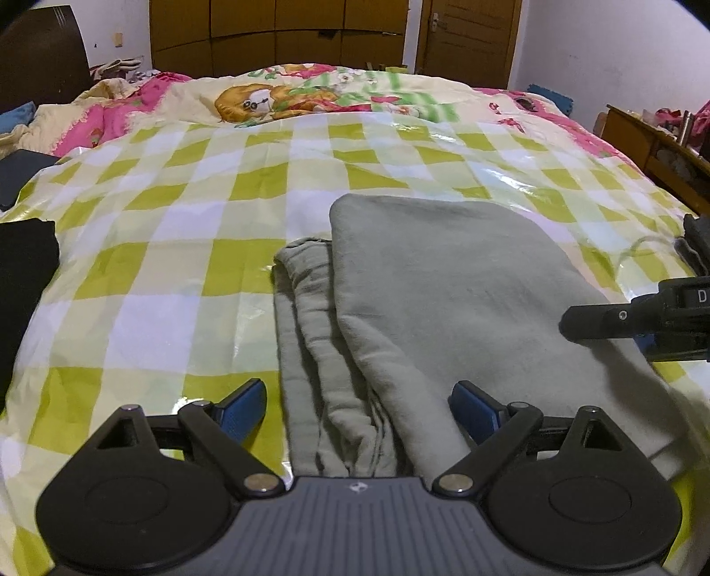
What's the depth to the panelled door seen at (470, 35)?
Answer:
1975 mm.
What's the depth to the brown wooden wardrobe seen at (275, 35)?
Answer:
1496 mm.
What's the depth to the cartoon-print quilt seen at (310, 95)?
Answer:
572 mm.
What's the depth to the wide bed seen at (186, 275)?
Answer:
205 mm.
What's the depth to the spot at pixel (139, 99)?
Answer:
683 mm.
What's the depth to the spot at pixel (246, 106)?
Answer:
561 mm.
